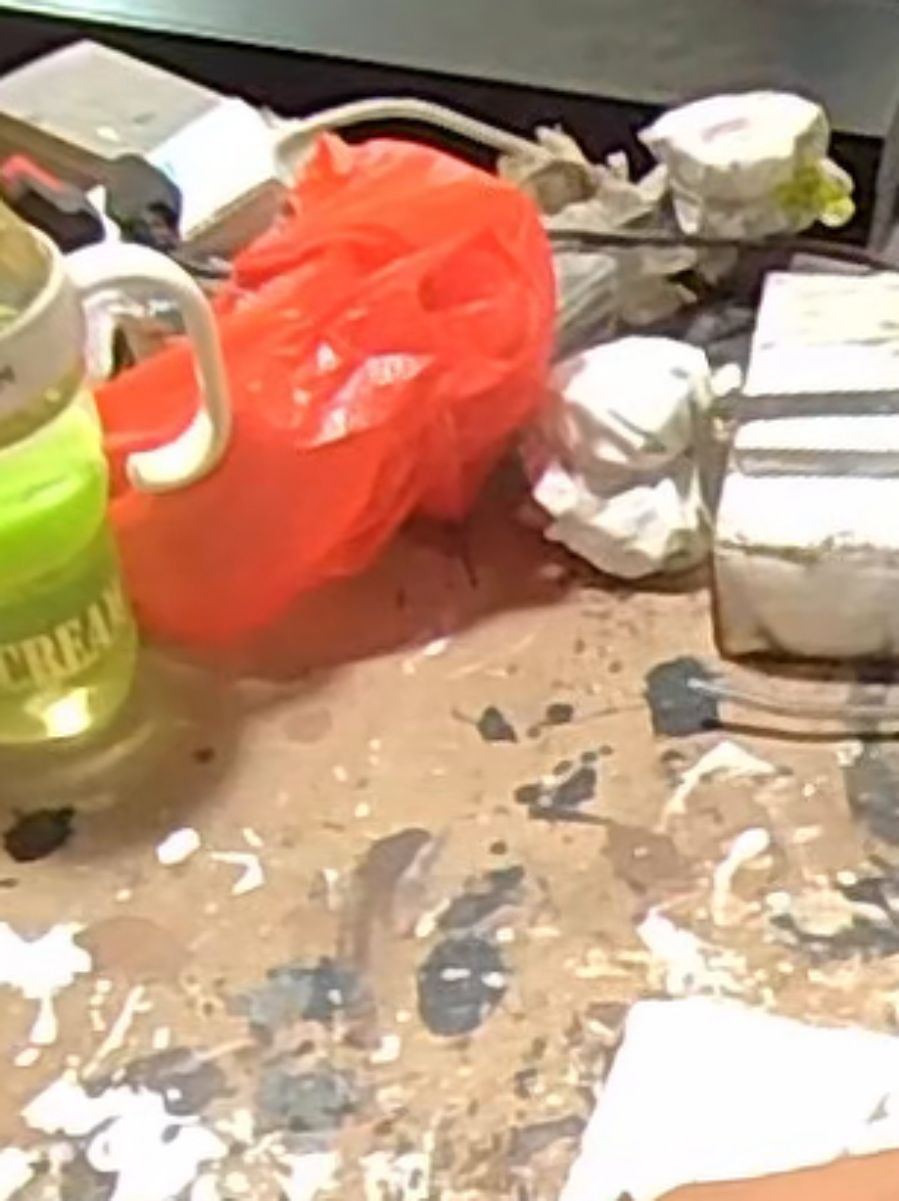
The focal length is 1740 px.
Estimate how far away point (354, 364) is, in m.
0.67
